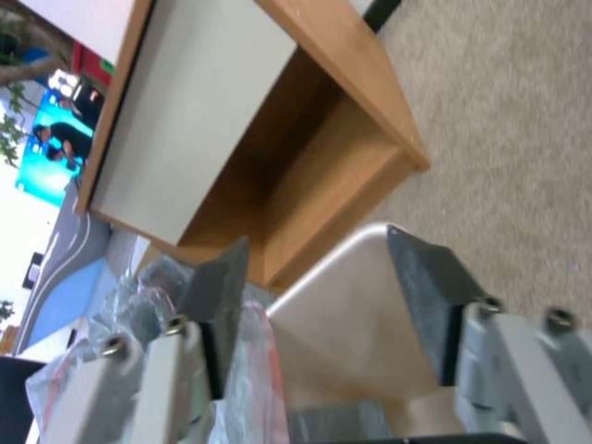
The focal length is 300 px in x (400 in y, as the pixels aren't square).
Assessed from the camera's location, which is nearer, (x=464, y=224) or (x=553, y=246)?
(x=553, y=246)

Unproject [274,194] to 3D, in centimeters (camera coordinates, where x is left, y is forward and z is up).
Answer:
(6.1, 76.9, 5.4)

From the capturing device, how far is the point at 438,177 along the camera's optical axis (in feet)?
1.653

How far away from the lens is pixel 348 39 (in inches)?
19.49

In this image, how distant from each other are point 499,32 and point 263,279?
560 mm

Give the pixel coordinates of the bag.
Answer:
[253,376]

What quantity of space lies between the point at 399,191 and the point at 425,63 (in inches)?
8.22

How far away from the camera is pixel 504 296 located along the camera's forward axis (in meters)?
0.384

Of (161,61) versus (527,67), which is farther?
(527,67)

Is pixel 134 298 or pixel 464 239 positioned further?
pixel 134 298

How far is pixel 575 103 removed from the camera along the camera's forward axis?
0.383 m

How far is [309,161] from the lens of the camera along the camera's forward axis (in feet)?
2.253

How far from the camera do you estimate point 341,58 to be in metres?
0.417

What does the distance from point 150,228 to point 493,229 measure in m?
0.545

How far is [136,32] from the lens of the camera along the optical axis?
321 mm

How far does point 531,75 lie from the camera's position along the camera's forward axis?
0.434m

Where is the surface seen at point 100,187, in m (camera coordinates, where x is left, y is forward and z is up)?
(0.309, 0.464, 0.041)

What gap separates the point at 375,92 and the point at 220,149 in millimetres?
244
